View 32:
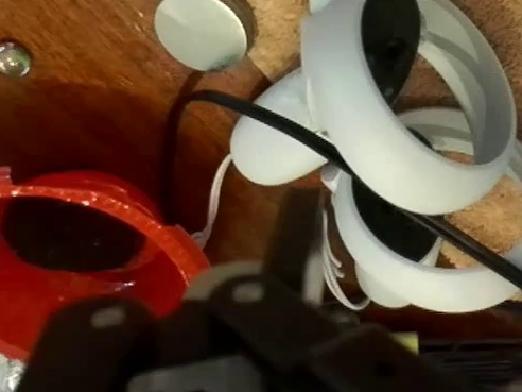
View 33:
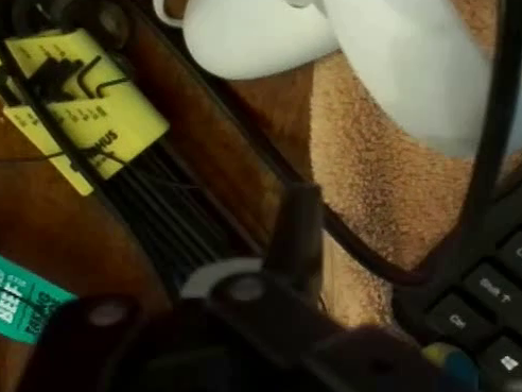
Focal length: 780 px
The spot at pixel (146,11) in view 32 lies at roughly 35.2 cm from the camera.
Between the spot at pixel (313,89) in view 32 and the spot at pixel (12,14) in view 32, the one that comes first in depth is the spot at pixel (313,89) in view 32.
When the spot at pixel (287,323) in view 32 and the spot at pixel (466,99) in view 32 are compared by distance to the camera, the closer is the spot at pixel (287,323) in view 32.
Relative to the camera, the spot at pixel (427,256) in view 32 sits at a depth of 32.2 cm.
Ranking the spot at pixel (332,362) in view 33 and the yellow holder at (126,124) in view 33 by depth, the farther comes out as the yellow holder at (126,124) in view 33.
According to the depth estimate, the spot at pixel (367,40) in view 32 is 30.0 cm from the camera.
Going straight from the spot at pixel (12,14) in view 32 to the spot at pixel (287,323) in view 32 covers 29.8 cm.
